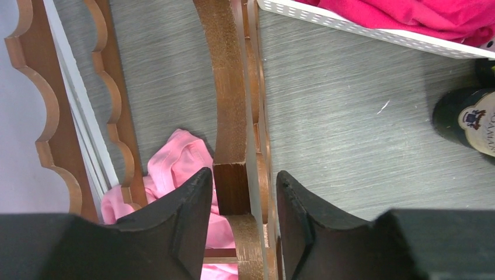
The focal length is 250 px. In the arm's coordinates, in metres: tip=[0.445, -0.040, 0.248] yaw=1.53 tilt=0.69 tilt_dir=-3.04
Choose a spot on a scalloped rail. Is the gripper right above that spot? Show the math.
Scalloped rail: pixel (30, 42)
Where the gripper would land: (243, 171)
Offset right in the picture ≈ -0.211 m
Offset up in the picture ≈ 0.092 m
Picture right, in the arm's axes = (cos(yaw), sin(yaw)) = (cos(1.53), sin(1.53)) = (0.041, 0.999)
Picture up, in the arm's axes = (-sin(yaw), cos(yaw)) = (-0.999, 0.041)
Move = offset right · picture right + offset up · picture up = -0.211 · (0.041, 0.999) + 0.092 · (-0.999, 0.041) = (-0.101, -0.207) m
Target = tip + move = (0.445, -0.040) + (-0.101, -0.207) = (0.344, -0.247) m
Length of the move = √((-0.101)² + (-0.207)²) = 0.230 m
Lined up (within 0.02 m)? 0.230 ≥ 0.02, so no
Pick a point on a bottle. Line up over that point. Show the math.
Bottle: pixel (463, 119)
Where the gripper would land: (243, 171)
Offset right in the picture ≈ 0.228 m
Offset up in the picture ≈ 0.018 m
Picture right, in the arm's axes = (cos(yaw), sin(yaw)) = (cos(1.53), sin(1.53)) = (0.041, 0.999)
Picture up, in the arm's axes = (-sin(yaw), cos(yaw)) = (-0.999, 0.041)
Move = offset right · picture right + offset up · picture up = 0.228 · (0.041, 0.999) + 0.018 · (-0.999, 0.041) = (-0.009, 0.229) m
Target = tip + move = (0.445, -0.040) + (-0.009, 0.229) = (0.436, 0.189) m
Length of the move = √((-0.009)² + 0.229²) = 0.229 m
Lined up to begin with (within 0.02 m)? 0.229 ≥ 0.02, so no
